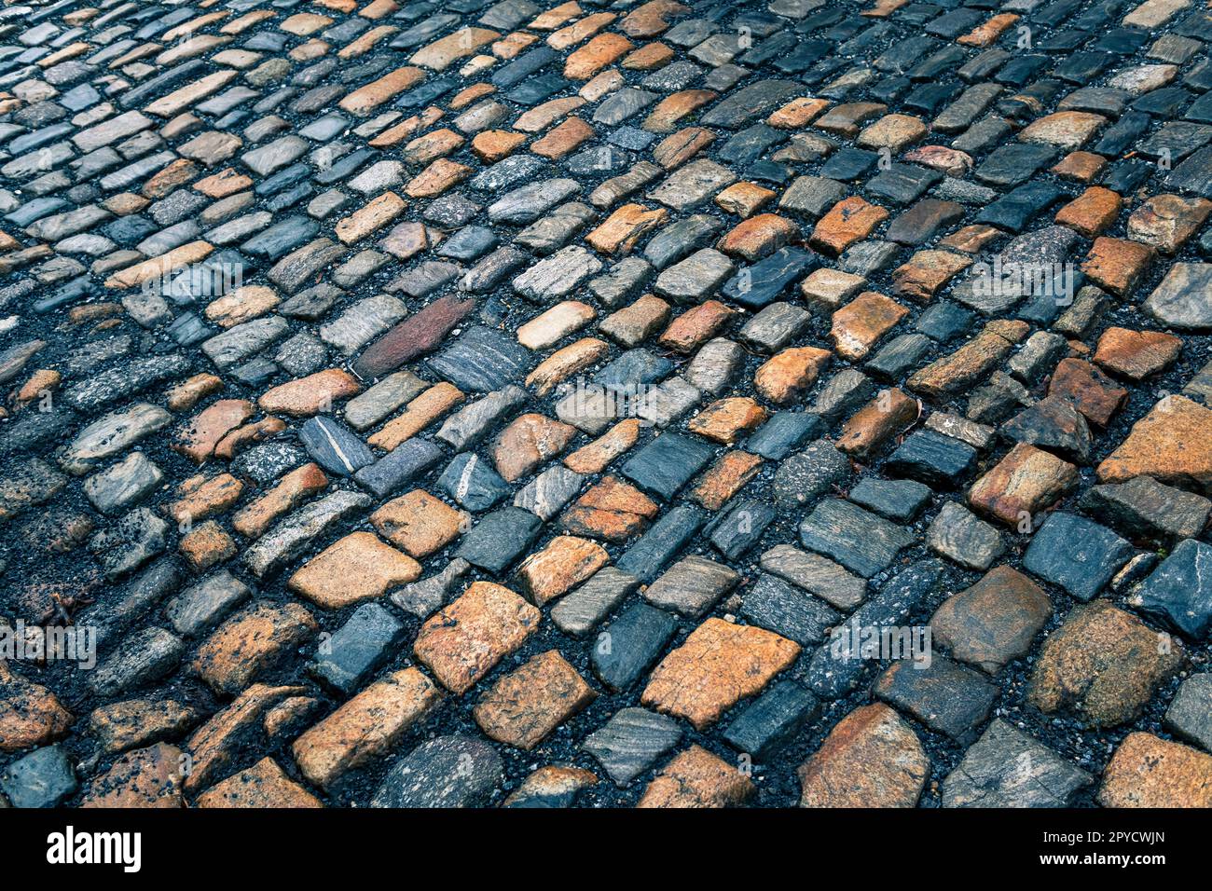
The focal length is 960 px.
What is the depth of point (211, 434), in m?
3.133
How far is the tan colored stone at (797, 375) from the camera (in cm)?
299.8
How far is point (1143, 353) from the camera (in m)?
2.829
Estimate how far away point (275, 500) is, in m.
2.869
